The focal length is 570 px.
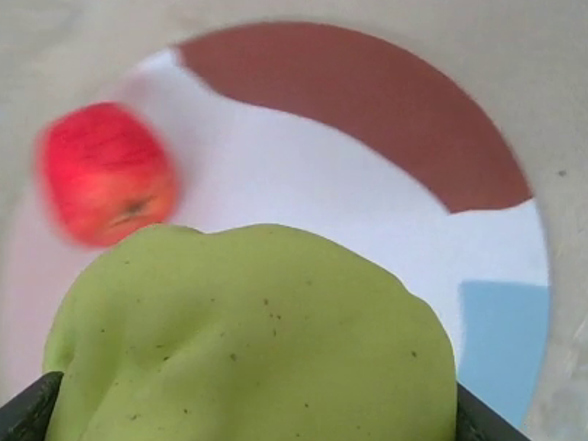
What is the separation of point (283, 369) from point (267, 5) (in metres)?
0.264

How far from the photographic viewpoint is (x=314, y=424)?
2.86 inches

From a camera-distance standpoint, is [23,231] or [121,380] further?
[23,231]

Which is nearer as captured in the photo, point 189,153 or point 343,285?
point 343,285

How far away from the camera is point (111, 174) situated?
0.740ft

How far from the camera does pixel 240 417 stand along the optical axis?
0.071m

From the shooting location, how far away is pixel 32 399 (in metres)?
0.078

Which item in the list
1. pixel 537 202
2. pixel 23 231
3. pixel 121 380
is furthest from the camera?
pixel 23 231

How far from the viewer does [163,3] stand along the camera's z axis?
318 millimetres

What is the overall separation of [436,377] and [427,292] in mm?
161

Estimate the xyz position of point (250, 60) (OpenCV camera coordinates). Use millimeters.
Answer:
(-22, -82, 289)

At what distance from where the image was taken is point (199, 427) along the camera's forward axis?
2.69 inches

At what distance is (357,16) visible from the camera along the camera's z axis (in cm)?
28.8

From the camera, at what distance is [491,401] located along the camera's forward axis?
222mm

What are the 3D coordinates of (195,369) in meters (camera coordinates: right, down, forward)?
(-0.013, 0.019, 0.072)

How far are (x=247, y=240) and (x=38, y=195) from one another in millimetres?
245

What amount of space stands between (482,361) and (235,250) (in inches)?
6.77

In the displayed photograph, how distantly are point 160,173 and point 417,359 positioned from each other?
0.178 m

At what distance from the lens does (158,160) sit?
23.9cm

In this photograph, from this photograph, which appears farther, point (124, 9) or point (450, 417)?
point (124, 9)

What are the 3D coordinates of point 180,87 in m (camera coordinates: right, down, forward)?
(-0.059, -0.070, 0.294)

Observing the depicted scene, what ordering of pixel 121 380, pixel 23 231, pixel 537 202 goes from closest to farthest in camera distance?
pixel 121 380 → pixel 537 202 → pixel 23 231
